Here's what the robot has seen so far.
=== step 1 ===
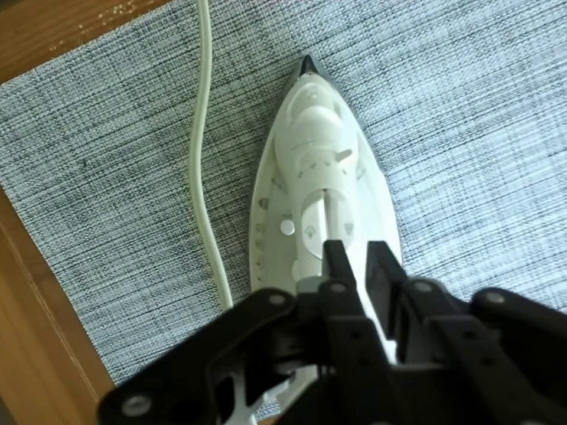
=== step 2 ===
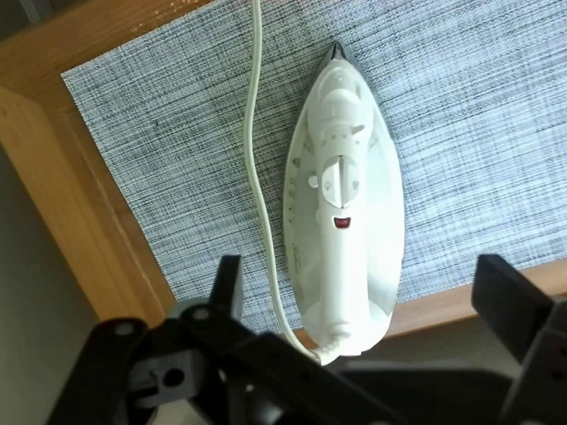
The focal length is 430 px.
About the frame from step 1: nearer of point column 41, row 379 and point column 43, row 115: Point column 43, row 115
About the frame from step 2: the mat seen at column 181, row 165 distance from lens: 439 millimetres
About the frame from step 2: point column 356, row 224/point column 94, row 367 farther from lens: Point column 356, row 224
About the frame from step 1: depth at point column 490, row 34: 309 millimetres
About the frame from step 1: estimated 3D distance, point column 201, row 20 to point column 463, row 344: 263 millimetres
